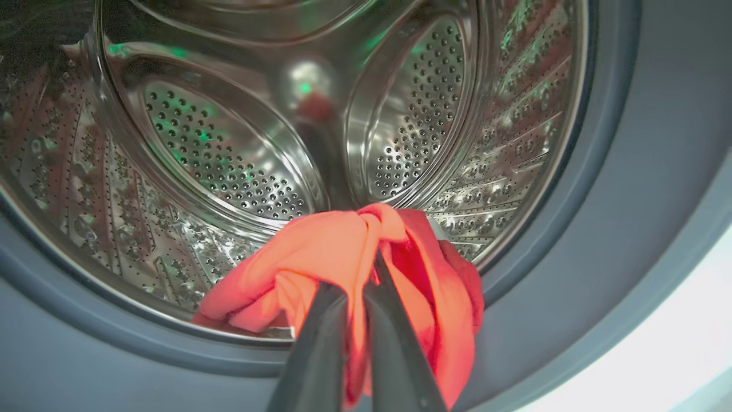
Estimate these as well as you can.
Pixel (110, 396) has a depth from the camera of 5.5 inches.
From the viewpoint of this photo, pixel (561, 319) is 4.8 inches away.
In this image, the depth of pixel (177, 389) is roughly 6.0 inches.
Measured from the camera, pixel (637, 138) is 3.6 inches away.
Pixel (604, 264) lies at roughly 4.3 inches from the camera.
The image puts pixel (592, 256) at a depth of 4.5 inches.
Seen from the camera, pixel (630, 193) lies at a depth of 3.9 inches.
